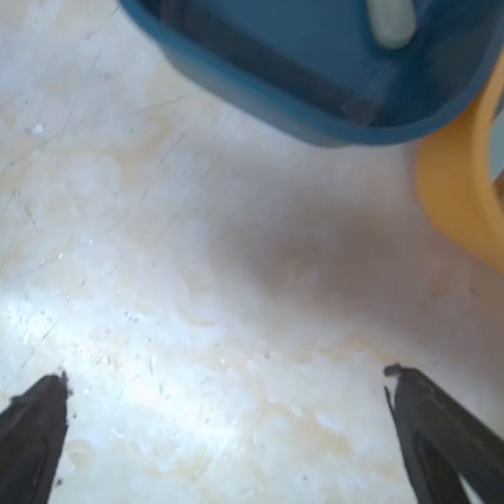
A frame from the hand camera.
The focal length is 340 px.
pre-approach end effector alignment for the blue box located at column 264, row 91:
Right: 1.4 cm; up: 6.7 cm.
